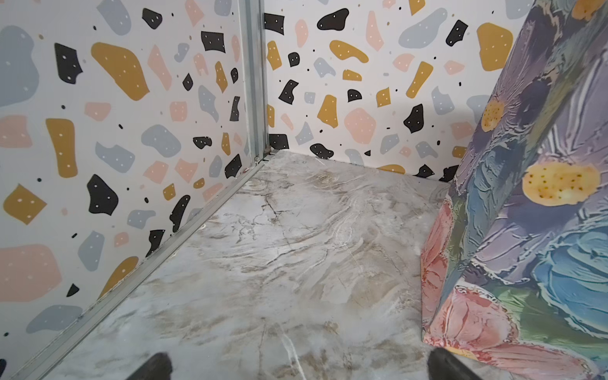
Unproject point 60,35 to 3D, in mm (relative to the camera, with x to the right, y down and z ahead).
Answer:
(-210, -123, 232)

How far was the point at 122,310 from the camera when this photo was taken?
0.223 m

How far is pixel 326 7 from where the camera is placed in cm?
44.1

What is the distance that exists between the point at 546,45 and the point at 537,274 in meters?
0.122

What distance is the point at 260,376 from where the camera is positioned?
0.599 feet

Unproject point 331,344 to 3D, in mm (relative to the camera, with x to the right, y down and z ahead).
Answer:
(22, 121, 206)

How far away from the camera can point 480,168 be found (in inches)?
8.18

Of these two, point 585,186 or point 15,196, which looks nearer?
point 585,186

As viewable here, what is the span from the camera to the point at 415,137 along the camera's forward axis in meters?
0.478

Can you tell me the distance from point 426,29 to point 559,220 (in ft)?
1.200

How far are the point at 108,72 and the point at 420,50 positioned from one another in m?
0.416

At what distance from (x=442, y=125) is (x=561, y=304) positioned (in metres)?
0.357

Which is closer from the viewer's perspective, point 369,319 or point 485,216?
point 485,216

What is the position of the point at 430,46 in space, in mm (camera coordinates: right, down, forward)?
(190, -199, 419)

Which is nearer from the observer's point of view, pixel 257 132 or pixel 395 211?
pixel 395 211

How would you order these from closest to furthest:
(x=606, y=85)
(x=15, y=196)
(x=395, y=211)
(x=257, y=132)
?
(x=606, y=85) → (x=15, y=196) → (x=395, y=211) → (x=257, y=132)

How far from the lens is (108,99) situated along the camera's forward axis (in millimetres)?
275

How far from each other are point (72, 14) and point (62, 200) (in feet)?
0.512

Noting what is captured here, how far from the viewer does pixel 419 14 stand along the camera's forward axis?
40.8cm

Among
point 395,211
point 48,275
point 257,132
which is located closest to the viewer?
point 48,275

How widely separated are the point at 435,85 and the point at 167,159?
42.1cm

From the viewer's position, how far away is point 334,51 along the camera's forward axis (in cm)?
46.3

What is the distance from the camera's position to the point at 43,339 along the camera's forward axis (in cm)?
23.4
